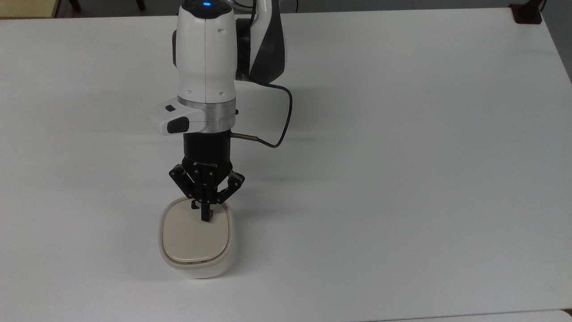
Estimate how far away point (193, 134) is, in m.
0.612
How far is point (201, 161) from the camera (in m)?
0.620
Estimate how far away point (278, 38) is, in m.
0.638
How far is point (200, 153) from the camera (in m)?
0.614
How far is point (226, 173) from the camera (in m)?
0.652
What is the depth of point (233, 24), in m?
0.554
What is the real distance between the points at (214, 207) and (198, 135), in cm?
14.7
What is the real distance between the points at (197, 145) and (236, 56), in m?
0.146
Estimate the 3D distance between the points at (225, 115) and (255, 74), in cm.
10.4
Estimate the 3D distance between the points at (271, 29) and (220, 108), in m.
0.161
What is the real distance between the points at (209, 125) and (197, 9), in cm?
16.0
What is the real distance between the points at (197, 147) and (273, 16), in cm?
24.3
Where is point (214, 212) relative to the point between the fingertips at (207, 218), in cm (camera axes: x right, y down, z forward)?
1.5, -1.1, -1.1
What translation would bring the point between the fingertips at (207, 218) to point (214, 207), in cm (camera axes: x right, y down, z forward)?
1.6, -2.1, -1.6
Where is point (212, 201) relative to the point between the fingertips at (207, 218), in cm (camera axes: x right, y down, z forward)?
1.6, -3.2, -3.1
